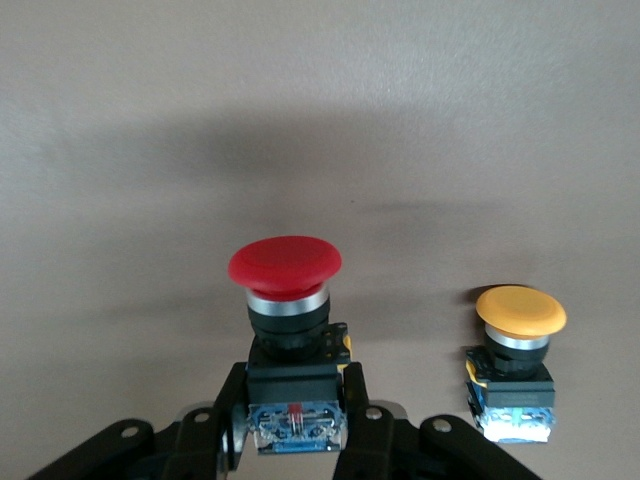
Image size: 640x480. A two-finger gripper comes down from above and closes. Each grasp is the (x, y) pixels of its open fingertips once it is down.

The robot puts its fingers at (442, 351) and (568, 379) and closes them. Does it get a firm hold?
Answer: Yes

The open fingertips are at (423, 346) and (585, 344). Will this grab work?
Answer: Yes

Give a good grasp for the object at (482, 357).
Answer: [[445, 356], [558, 352]]

